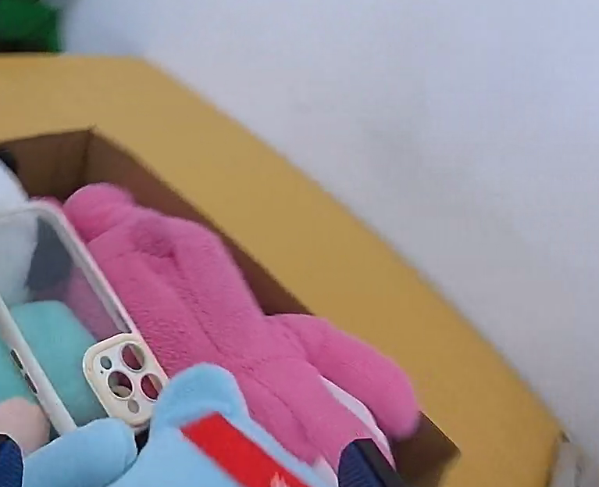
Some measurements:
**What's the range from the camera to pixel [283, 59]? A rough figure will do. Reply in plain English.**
From where the picture was taken, pixel [283, 59] is about 88 cm away.

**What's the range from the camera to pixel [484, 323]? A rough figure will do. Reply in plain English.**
From where the picture was taken, pixel [484, 323] is about 81 cm away.

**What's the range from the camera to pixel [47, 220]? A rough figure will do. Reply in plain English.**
From where the picture was taken, pixel [47, 220] is about 26 cm away.

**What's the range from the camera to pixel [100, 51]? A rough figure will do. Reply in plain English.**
From where the picture was taken, pixel [100, 51] is about 110 cm away.

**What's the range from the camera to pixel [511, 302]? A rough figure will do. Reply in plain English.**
From where the picture was taken, pixel [511, 302] is about 77 cm away.

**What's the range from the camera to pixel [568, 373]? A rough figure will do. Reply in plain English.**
From where the picture was taken, pixel [568, 373] is about 74 cm away.

